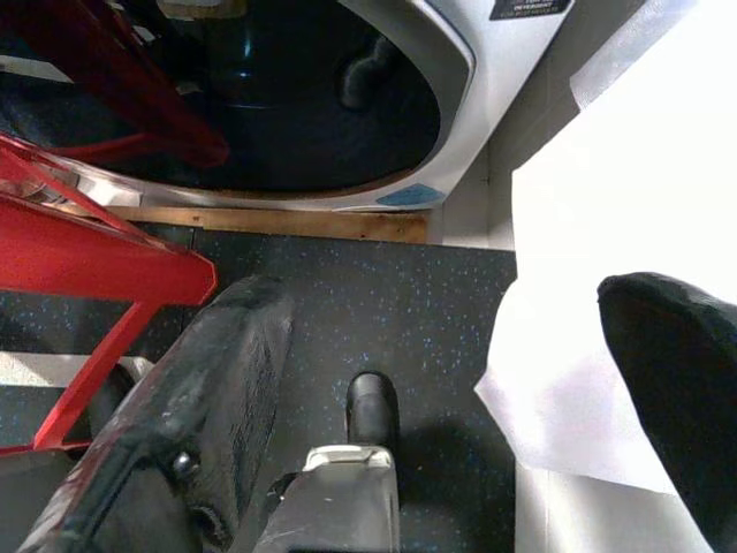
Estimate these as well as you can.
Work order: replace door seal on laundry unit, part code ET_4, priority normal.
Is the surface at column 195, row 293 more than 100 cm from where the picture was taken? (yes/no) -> No.
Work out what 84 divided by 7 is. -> 84 divided by 7 is 12.
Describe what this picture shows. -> A view down onto a dark, blue-speckled floor shows a front-loading appliance with a dark round door, a red metal frame on the left, a white sheet-like item on the right, and dark gripper parts at the edges.
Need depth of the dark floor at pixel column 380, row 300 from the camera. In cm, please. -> 65.5 cm.
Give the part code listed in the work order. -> ET_4
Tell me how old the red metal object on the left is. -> I can't tell its age from the photo.
